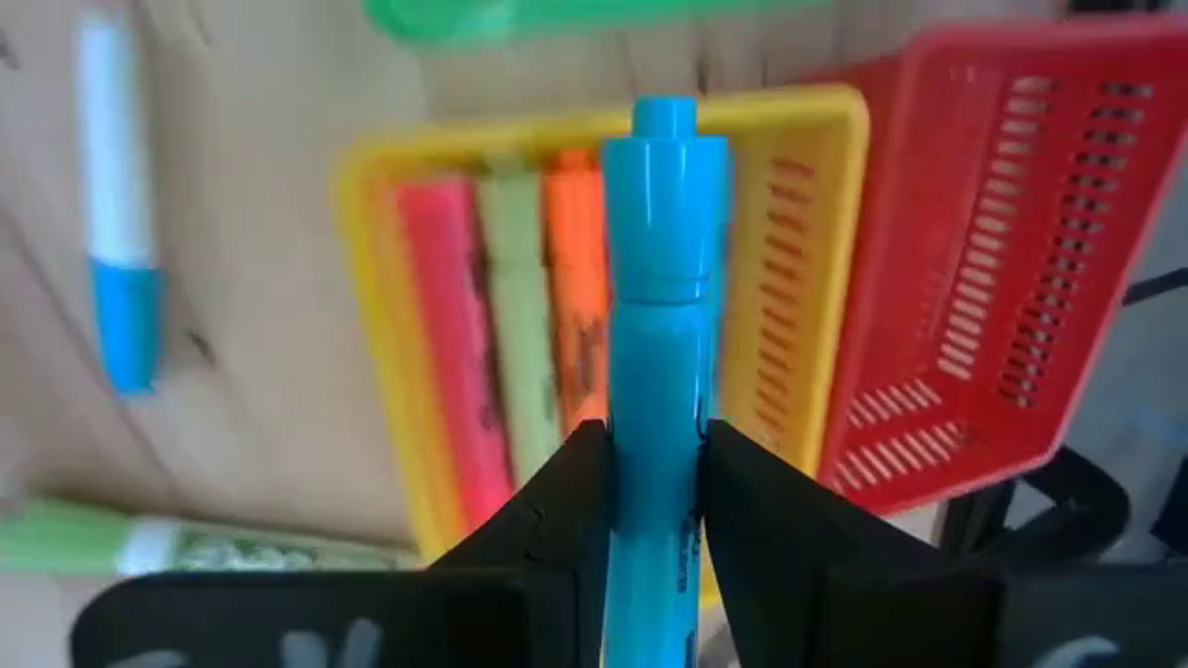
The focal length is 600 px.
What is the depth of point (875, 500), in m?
0.210
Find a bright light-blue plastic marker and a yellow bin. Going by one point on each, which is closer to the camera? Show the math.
Bright light-blue plastic marker: pixel (665, 173), depth ≈ 8.3 cm
Yellow bin: pixel (769, 303), depth ≈ 17.7 cm
Comparison: 8.3 < 17.7
Closer to the camera: bright light-blue plastic marker
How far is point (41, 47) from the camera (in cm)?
12.5
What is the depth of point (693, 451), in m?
0.095
